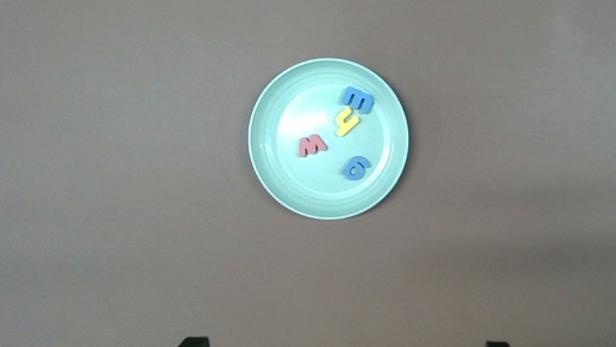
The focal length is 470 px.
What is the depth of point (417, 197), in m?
0.61
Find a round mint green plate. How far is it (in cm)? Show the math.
Position in the image: (334, 183)
Opposite edges: (328, 59), (328, 219)
Apparent size = 219 - 59 = 160 px
Physical size ~ 19.9 cm
Distance = focal length * physical size / apparent size = 470 * 19.9 / 160 = 58.5 cm
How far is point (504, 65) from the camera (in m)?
0.59
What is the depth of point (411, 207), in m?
0.61
